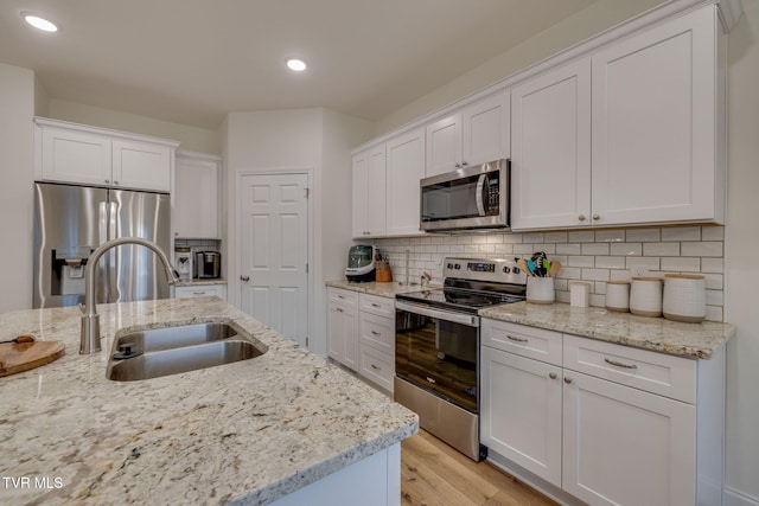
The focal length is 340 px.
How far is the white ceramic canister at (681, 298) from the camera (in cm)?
152.3
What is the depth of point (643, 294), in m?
1.646
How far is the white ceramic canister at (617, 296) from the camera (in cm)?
177.2
